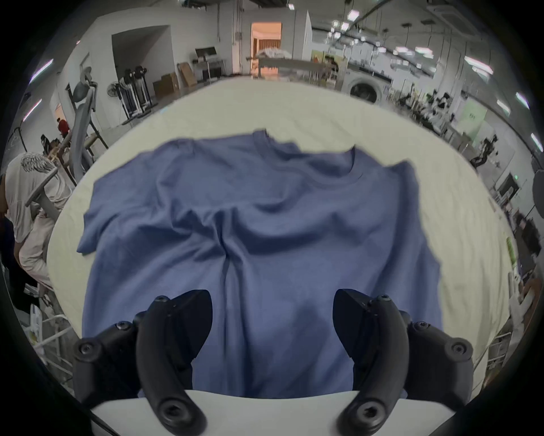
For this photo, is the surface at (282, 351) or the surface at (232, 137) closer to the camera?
the surface at (282, 351)
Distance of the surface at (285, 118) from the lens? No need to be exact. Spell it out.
thirty-three centimetres
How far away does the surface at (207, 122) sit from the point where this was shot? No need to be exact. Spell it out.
thirty centimetres
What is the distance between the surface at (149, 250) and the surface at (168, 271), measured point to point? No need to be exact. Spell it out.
four centimetres
